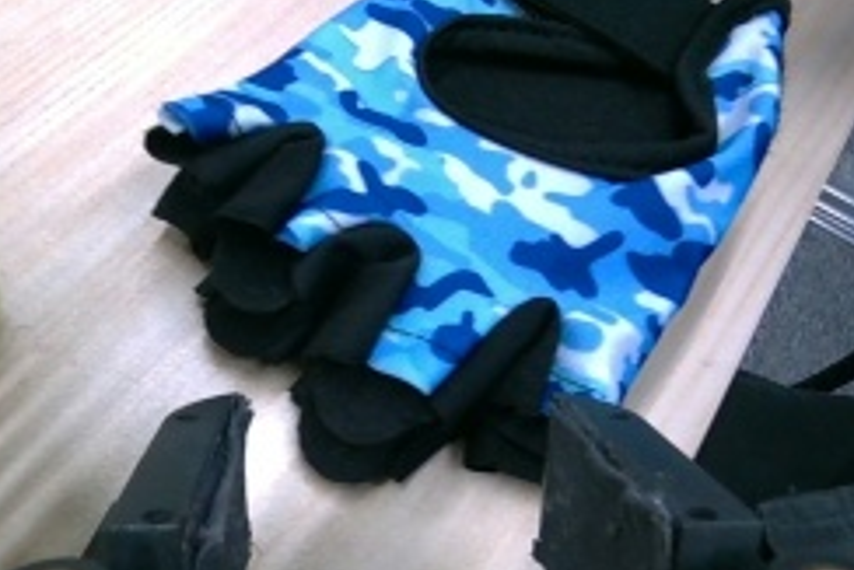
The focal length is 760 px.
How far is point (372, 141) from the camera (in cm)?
13.0
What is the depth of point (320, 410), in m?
0.124
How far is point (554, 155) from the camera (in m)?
0.130
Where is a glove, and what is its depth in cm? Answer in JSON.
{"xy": [456, 194], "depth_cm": 12.7}
